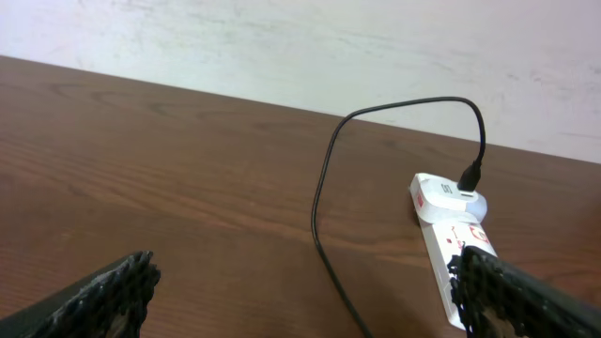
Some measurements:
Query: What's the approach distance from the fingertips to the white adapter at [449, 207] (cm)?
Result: Something like 20.1 cm.
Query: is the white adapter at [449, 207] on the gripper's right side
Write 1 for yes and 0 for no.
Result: 1
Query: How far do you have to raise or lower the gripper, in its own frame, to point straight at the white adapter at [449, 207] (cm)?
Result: Shift 10.0 cm down.
